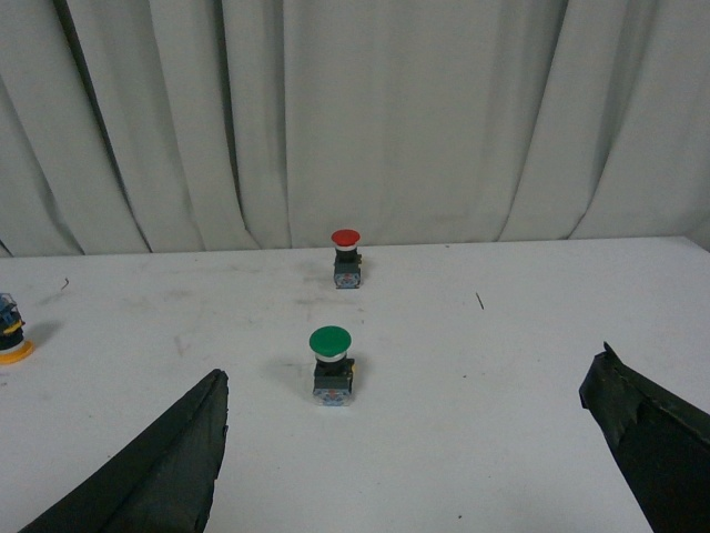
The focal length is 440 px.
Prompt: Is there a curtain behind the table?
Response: Yes, a pale grey curtain hangs behind the table.

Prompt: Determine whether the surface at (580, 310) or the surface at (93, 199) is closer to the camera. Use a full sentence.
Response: Between the surface at (93, 199) and the surface at (580, 310), the nearer to the camera turns out to be the surface at (580, 310).

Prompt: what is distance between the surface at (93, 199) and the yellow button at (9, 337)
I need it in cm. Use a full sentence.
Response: distance from the surface at (93, 199) to the yellow button at (9, 337) is roughly 24.0 cm

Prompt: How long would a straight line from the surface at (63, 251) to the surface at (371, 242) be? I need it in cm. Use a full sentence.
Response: A string stretched from the surface at (63, 251) to the surface at (371, 242) would measure 49.5 cm.

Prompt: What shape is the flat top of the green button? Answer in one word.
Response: Round

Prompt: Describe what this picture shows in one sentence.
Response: Push-button switches with coloured caps sit on a white table in front of a pale curtain, with two dark gripper fingers visible at the lower edges.

